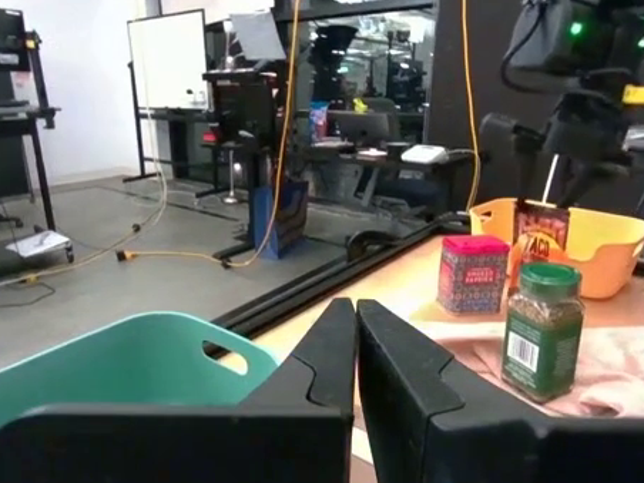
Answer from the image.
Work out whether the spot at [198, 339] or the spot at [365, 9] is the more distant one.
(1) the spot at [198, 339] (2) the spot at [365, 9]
2
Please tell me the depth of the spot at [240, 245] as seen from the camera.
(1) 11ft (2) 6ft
1
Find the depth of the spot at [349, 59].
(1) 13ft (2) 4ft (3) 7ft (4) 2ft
1
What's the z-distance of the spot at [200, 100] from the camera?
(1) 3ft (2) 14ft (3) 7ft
2
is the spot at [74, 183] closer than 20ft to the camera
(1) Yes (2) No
1
